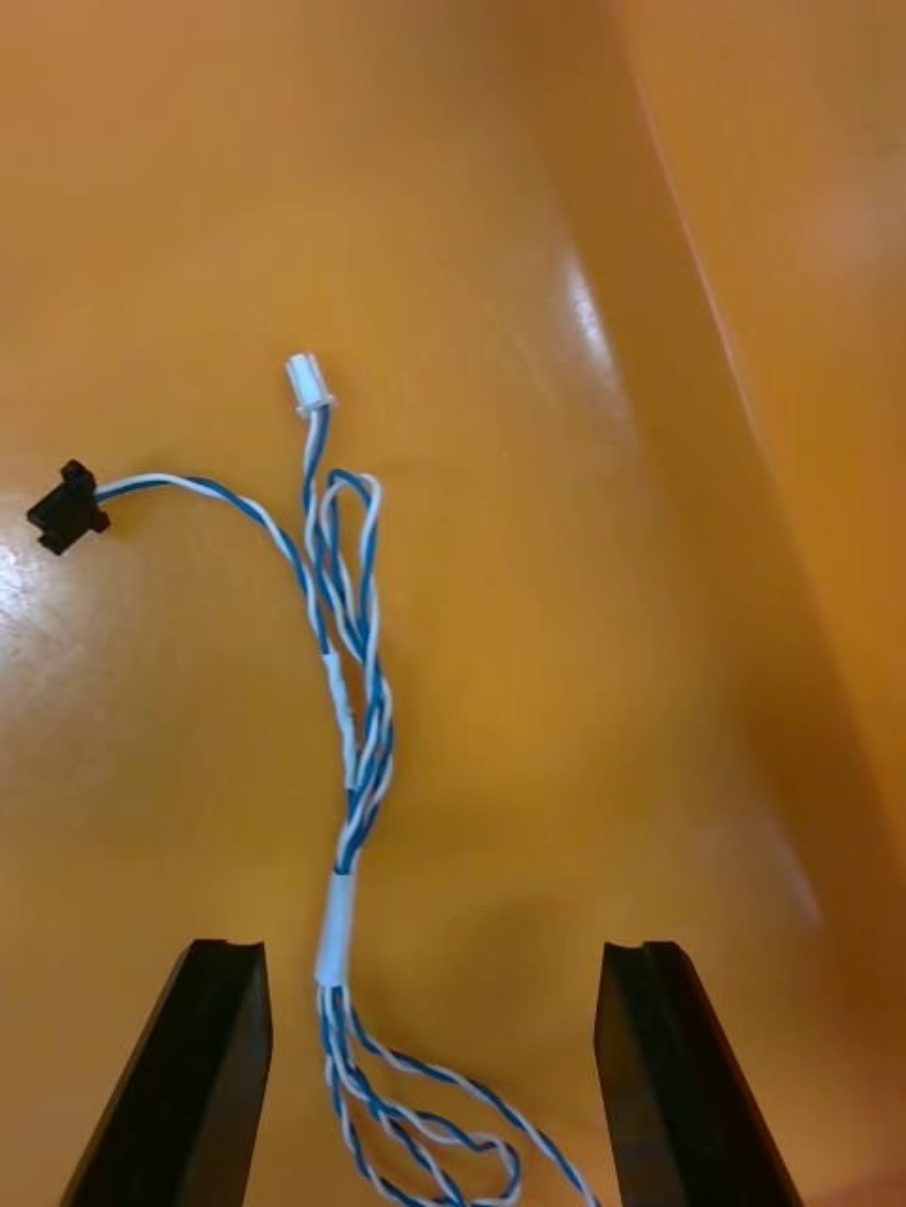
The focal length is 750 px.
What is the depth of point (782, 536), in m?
0.121
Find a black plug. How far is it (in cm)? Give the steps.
Pixel: (67, 508)
Edges: (32, 525), (95, 491)
Size in pixels = √((95 - 32)² + (525 - 491)²) = 72 px
Physical size ≈ 1.0 cm
Distance = focal length · physical size / size in pixels = 750 · 1.0 / 72 = 10.4 cm
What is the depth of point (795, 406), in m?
0.116
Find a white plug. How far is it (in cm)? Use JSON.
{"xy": [308, 389], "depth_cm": 11.3}
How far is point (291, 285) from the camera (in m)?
0.116
